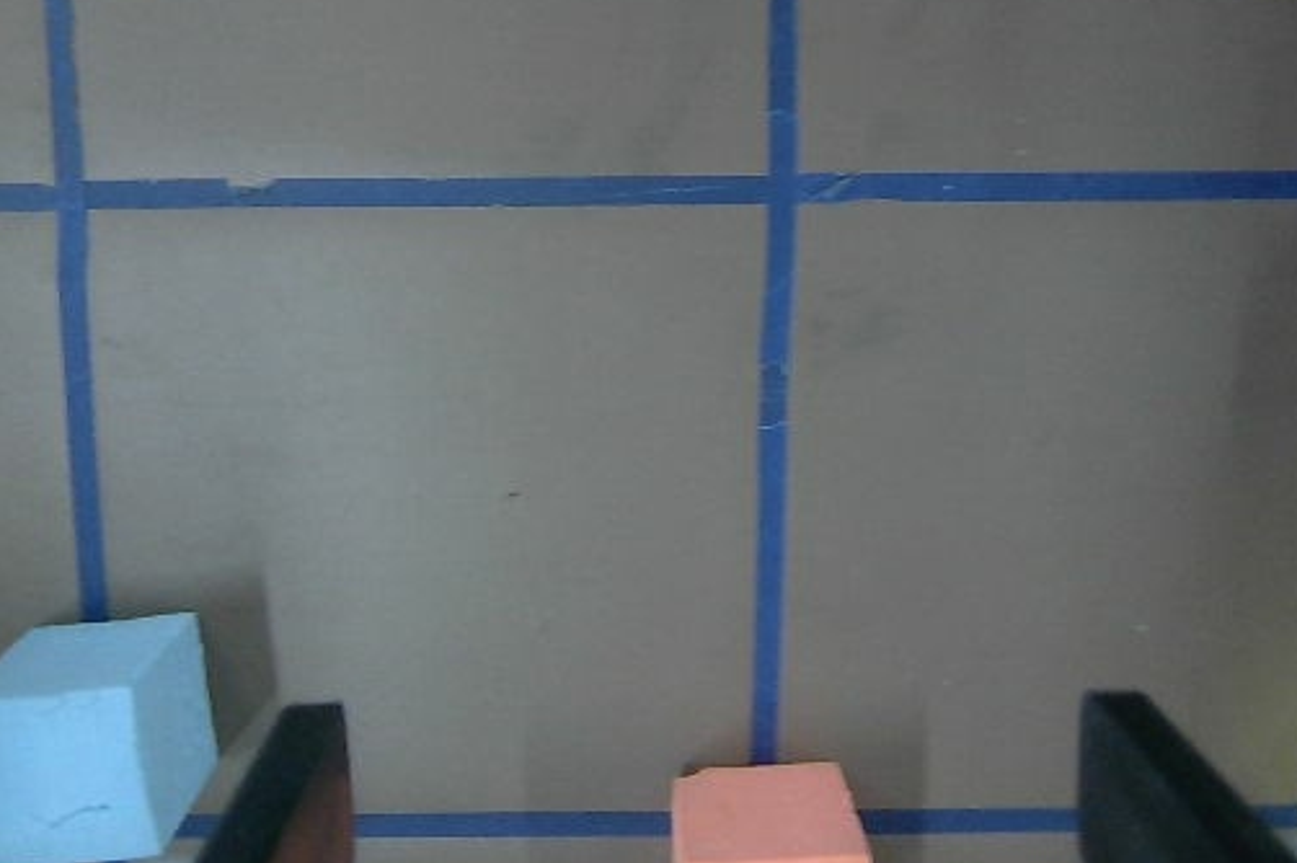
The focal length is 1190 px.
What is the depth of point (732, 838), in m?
0.404
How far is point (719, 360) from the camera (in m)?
0.424
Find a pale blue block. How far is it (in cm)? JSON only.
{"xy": [86, 742], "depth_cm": 38.1}
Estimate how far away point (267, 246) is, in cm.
41.7
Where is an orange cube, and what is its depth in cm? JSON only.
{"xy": [763, 835], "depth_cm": 40.5}
